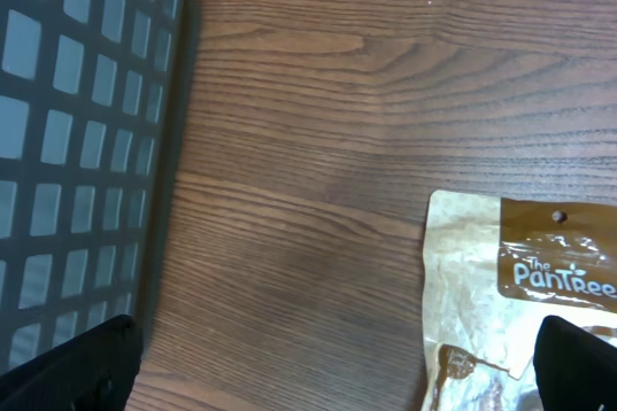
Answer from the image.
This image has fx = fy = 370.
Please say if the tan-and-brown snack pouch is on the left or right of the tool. Hmm, right.
